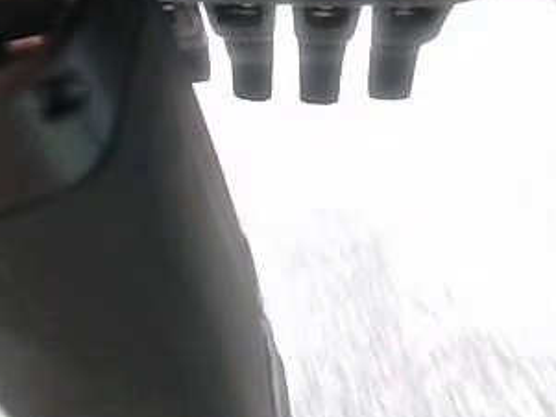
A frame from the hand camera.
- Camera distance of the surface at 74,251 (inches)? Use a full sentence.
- From where the picture was taken, the surface at 74,251 is about 2.6 in away.
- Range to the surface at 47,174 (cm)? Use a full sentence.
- The surface at 47,174 is at a depth of 6.0 cm.
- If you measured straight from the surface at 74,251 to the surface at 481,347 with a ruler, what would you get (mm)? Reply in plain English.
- Straight-line distance, the surface at 74,251 to the surface at 481,347: 465 mm.
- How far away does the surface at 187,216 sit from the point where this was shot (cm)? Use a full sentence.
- In camera coordinates, the surface at 187,216 has a depth of 7.4 cm.
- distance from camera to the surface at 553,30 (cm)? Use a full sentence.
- The z-distance from the camera to the surface at 553,30 is 56.3 cm.
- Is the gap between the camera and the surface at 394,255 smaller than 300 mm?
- no
